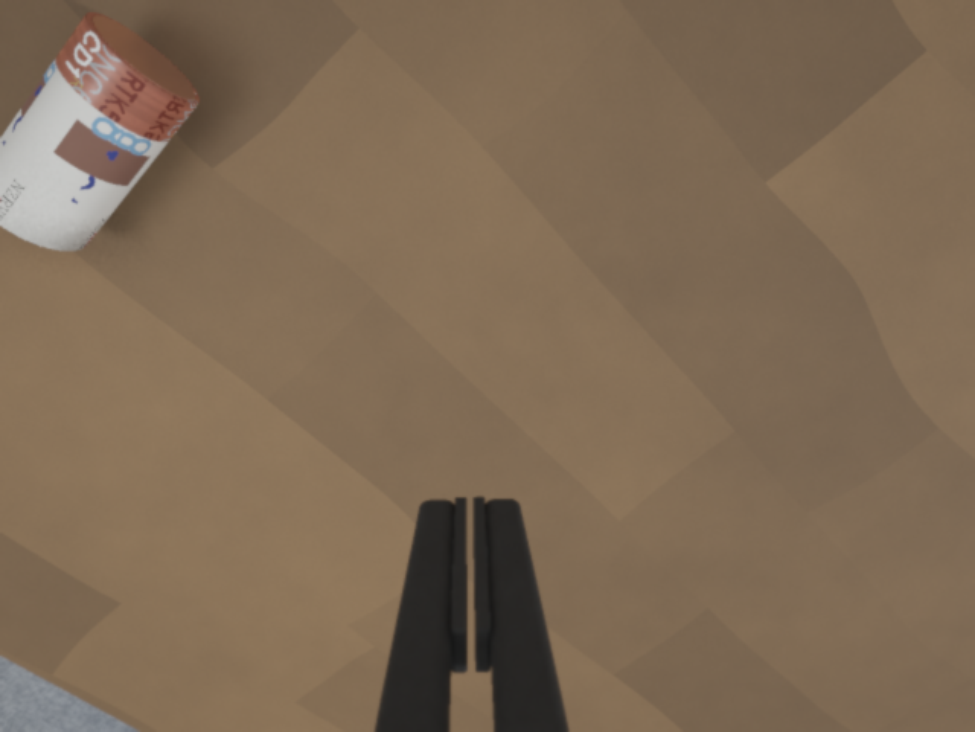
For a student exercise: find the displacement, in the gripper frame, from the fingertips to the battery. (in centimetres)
8.3 cm left, 6.4 cm up, 5.3 cm forward

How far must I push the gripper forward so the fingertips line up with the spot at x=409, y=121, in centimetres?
7.8 cm

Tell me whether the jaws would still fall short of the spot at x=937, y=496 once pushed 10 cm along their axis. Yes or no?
No

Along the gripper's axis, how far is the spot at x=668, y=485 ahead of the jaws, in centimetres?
7.5 cm

